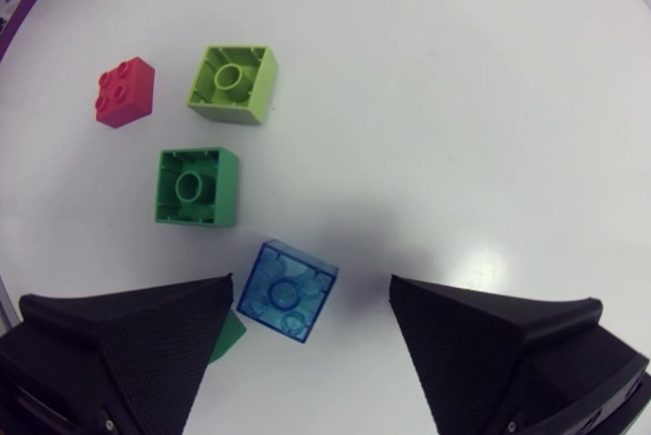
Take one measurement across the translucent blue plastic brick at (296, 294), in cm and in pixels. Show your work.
Physical size: about 3.2 cm
Opposite edges: (249, 273), (323, 307)
Size in pixels = sqrt((323 - 249)^2 + (307 - 273)^2) = 81 px
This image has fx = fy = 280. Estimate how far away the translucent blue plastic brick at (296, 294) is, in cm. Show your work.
Distance = focal length * physical size / size in pixels = 280 * 3.2 / 81 = 11.1 cm
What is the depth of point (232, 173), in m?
0.119
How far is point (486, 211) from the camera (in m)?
0.115
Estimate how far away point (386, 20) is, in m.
0.123
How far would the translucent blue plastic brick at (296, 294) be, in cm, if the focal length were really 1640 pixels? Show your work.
Distance = focal length * physical size / size in pixels = 1640 * 3.2 / 81 = 64.8 cm
